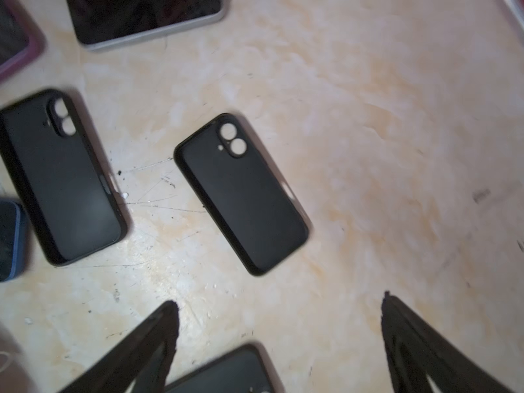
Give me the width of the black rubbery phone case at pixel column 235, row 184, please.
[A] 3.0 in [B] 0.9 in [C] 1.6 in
[A] 3.0 in
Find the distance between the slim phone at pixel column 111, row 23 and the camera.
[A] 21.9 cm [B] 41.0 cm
[A] 21.9 cm
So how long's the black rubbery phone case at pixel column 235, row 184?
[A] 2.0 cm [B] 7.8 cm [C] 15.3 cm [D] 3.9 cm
[C] 15.3 cm
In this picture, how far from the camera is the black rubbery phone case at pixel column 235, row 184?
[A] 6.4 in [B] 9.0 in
[B] 9.0 in
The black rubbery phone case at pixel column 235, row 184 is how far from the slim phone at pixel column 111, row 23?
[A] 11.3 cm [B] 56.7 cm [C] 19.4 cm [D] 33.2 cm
[C] 19.4 cm
